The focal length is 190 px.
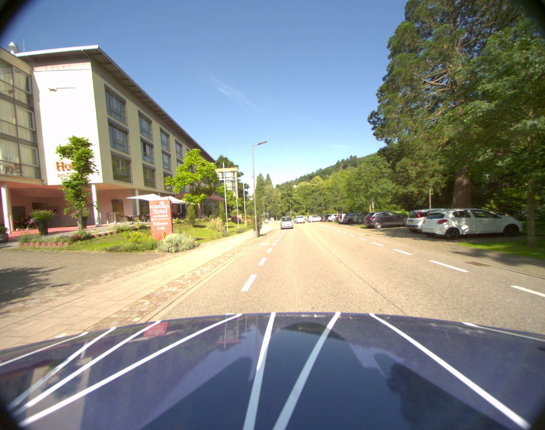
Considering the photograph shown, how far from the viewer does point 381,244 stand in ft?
33.2

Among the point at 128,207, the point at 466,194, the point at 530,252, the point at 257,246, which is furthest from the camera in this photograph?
the point at 466,194

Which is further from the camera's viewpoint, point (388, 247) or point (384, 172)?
point (384, 172)

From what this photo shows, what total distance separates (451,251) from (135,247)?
13.3 metres

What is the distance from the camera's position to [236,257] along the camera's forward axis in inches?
310

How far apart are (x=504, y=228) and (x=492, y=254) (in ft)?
12.9

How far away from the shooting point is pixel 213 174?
21.6 meters

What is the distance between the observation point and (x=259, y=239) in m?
14.7

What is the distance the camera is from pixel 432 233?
386 inches

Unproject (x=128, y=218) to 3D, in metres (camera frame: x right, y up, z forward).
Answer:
(-12.31, -0.14, 16.27)

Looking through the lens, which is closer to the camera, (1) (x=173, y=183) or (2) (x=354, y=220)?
(1) (x=173, y=183)

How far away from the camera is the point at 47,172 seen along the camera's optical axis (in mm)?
15589

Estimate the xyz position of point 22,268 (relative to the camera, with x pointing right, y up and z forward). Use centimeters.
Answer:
(-840, -171, 640)

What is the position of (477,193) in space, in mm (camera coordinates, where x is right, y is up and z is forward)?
(29400, 3407, 27599)

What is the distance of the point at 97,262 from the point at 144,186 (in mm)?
16751

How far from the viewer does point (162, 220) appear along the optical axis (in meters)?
10.2

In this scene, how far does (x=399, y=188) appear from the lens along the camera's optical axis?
73.7 ft

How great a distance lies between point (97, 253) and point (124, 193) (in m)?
14.5

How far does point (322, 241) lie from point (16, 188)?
24.6 m

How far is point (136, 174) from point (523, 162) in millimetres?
26206

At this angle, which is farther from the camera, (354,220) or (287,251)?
(354,220)

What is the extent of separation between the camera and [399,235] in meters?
13.0

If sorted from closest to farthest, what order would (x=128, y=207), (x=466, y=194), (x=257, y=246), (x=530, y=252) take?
(x=530, y=252) < (x=257, y=246) < (x=128, y=207) < (x=466, y=194)
